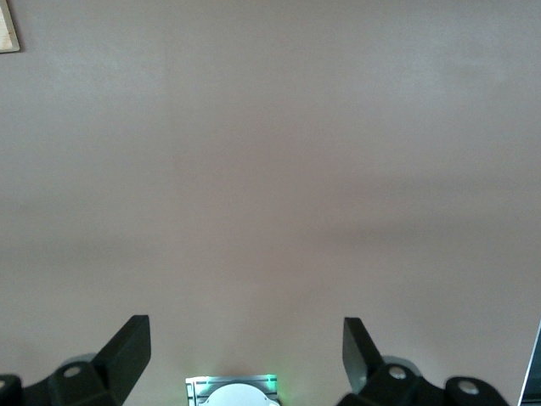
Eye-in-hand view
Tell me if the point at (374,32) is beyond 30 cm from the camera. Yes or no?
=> Yes.
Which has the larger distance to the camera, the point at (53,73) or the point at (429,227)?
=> The point at (429,227).
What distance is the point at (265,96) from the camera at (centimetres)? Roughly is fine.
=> Around 55 cm.
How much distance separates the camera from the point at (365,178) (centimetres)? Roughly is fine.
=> Around 60 cm.
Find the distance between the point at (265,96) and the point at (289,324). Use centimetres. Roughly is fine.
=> Around 45 cm.
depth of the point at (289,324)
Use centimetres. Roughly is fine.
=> Around 68 cm.
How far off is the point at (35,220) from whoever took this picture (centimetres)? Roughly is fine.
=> Around 59 cm.
